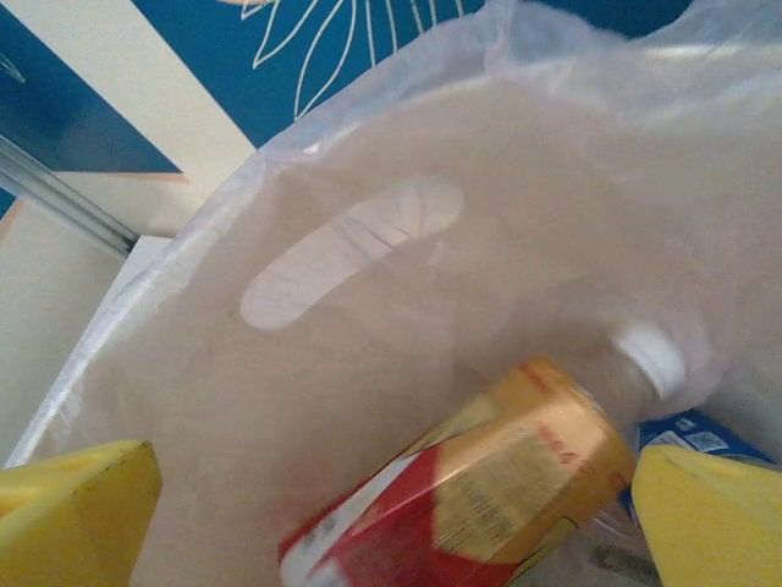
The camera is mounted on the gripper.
Were the red-and-gold bottle @ 513,495 moved across to the gripper's other side, would it appear right of the gripper in the image?

no

If the robot pushed the bag liner @ 367,343 sideways toward the red-and-gold bottle @ 513,495, would it push to the right or left, as seen by the camera?

right

In a top-to-bottom list of what's in the photo, would the bag liner @ 367,343 be placed after the red-and-gold bottle @ 513,495?

no

Sorting the red-and-gold bottle @ 513,495 and the bag liner @ 367,343 by pixel row counted from the top, largest first, which ends up first in the list: the red-and-gold bottle @ 513,495 or the bag liner @ 367,343?

the red-and-gold bottle

